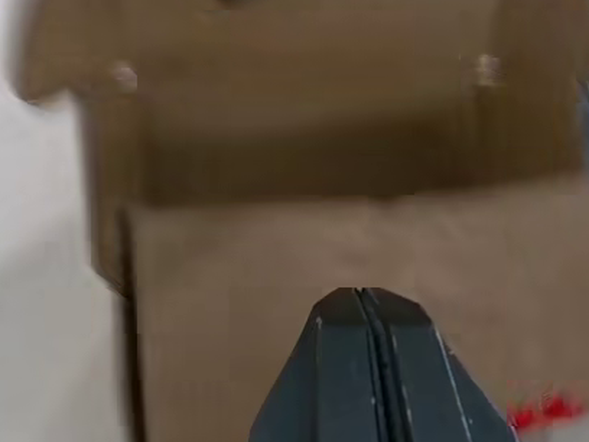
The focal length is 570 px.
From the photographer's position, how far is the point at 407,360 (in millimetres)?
65

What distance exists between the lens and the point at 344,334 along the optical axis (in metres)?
0.07

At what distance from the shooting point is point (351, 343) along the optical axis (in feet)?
0.22

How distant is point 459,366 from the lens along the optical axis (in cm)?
6.7

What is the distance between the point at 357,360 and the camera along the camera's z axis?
0.217 ft

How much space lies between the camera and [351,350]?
0.07m

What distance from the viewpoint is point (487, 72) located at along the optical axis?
0.26 m

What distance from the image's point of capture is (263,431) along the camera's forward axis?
0.06 metres

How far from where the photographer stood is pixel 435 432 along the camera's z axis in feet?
0.19
